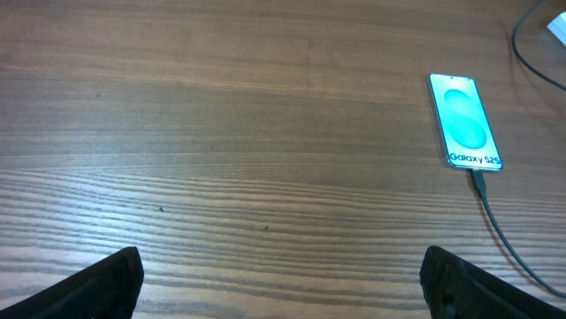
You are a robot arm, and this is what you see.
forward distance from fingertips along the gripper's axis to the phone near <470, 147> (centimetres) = 26
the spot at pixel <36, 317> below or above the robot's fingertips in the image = below
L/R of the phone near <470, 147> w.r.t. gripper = right
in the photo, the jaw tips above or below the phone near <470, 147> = below
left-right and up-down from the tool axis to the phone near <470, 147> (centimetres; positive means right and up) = 23, -7
